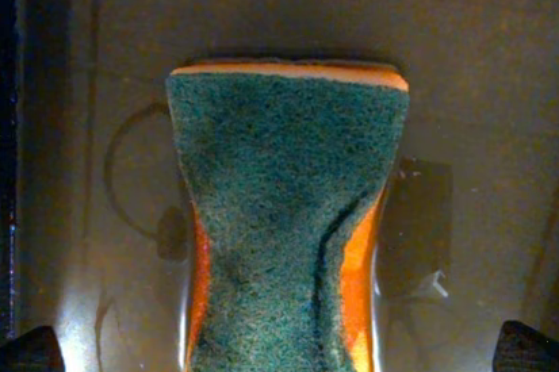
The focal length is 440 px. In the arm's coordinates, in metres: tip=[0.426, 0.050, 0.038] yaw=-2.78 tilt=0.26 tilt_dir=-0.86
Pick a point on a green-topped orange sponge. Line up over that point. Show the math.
Green-topped orange sponge: pixel (287, 241)
Where the gripper would land: (283, 316)
Error right in the image ~ 0.001 m
Error up in the image ~ 0.020 m
Image right, in the arm's axes = (cos(yaw), sin(yaw)) = (cos(-2.78), sin(-2.78)) = (-0.935, -0.354)
Image up, in the arm's axes = (-sin(yaw), cos(yaw)) = (0.354, -0.935)
Move = error right * image right + error up * image up = 0.001 * (-0.935, -0.354) + 0.020 * (0.354, -0.935) = (0.006, -0.019) m
New position = tip + move = (0.426, 0.050) + (0.006, -0.019) = (0.432, 0.031) m
Distance to move = sqrt(0.006**2 + (-0.019)**2) = 0.01992 m
Lined up before the move (within 0.02 m)? 0.01992 < 0.02, so yes
